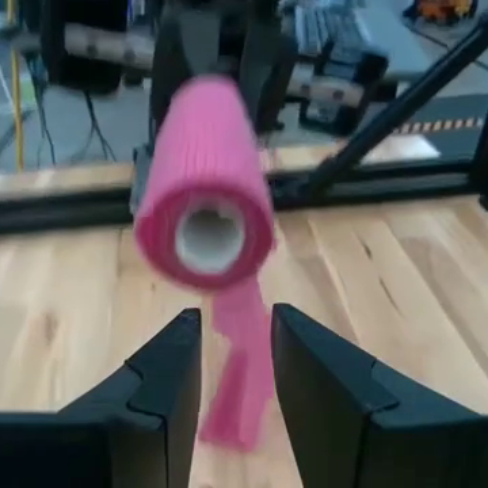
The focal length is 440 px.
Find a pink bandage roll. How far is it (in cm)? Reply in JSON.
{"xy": [205, 212], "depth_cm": 10.5}
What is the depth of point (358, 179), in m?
0.568
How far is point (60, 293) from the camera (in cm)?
46.3
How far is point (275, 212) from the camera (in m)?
0.548
